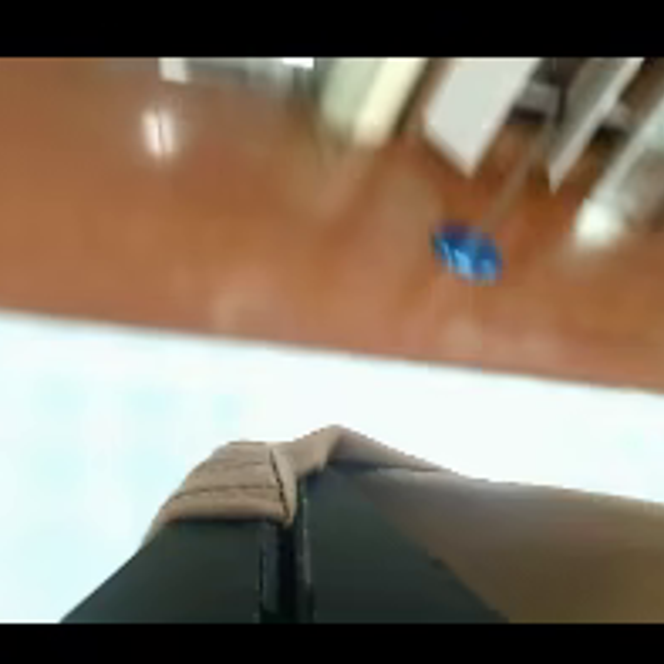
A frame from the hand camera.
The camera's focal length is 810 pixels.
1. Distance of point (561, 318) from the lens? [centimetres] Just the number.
102.7
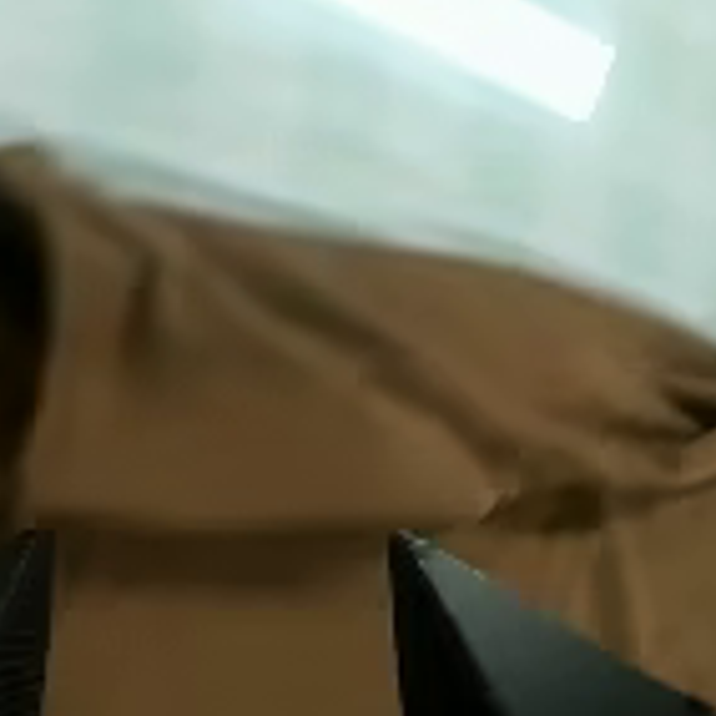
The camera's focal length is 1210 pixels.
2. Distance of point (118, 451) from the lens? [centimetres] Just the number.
32.2
